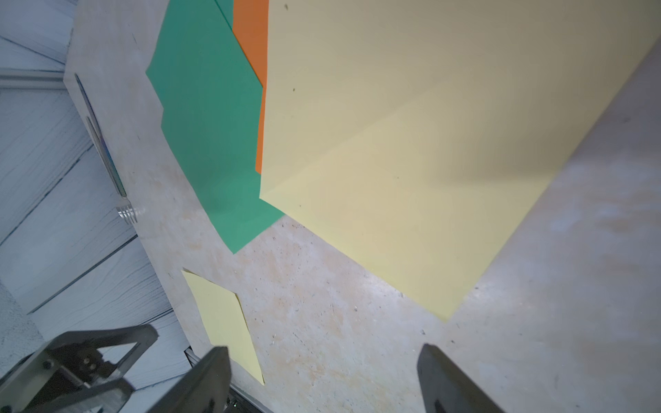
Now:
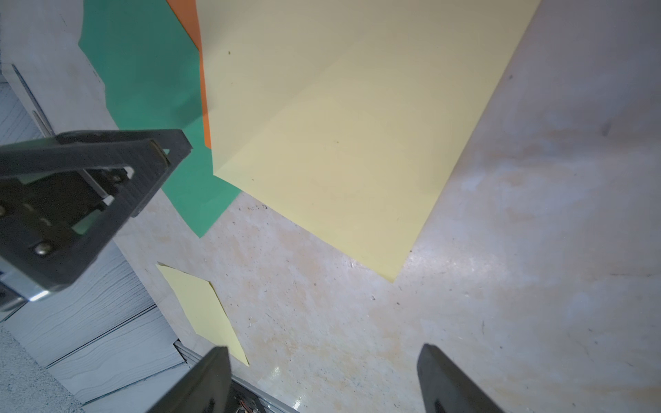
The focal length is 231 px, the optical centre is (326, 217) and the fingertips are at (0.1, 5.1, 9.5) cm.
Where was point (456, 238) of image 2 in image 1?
[534, 280]
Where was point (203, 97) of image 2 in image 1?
[262, 121]
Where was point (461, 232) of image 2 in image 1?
[541, 274]
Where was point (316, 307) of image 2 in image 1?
[352, 334]
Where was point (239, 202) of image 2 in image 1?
[282, 220]
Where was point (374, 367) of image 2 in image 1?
[412, 406]
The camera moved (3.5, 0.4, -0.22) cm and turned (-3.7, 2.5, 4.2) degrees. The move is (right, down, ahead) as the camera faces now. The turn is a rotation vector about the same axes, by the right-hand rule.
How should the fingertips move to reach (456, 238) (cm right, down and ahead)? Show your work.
Match in image 1: (534, 280)
Lens distortion: small
Without the rotation = (534, 280) rotated by (3.7, -2.5, -4.2) degrees = (517, 248)
Shift in x = 517 - 456 = 61 px
Pixels from centre = 517 - 326 = 191 px
Depth = (focal length * move right - pixels from centre * move ahead) / shift = (231 * 3.5 - 191 * (-0.22)) / 61 = (808.5 - (-42.02)) / 61 = 850.52 / 61 = 13.9 cm
Right of the camera = (x - centre x) * depth / focal length = (456 - 326) * 13.9 / 231 = 7.8 cm
Down from the camera = (y - centre y) * depth / focal length = (238 - 217) * 13.9 / 231 = 1.3 cm
Offset = (right, down, depth) - fingertips = (7.8, 1.3, 13.9) - (0.1, 5.1, 9.5) = (7.7, -3.8, 4.4) cm
Is that point where the fingertips would close? no
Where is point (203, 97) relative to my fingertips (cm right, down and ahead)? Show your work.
Match in image 1: (262, 121)
Lens distortion: small
Without the rotation = (262, 121) rotated by (3.7, -2.5, -4.2) degrees = (241, 107)
Shift in x = 241 - 203 = 38 px
Pixels from centre = 241 - 326 = -85 px
Depth = (focal length * move right - pixels from centre * move ahead) / shift = (231 * 3.5 - (-85) * (-0.22)) / 38 = (808.5 - 18.7) / 38 = 789.8 / 38 = 20.8 cm
Right of the camera ~ -11.0 cm
Down from the camera ~ -10.0 cm
Offset = (right, down, depth) - fingertips = (-11.0, -10.0, 20.8) - (0.1, 5.1, 9.5) = (-11.1, -15.1, 11.3) cm
Is that point where the fingertips would close? no
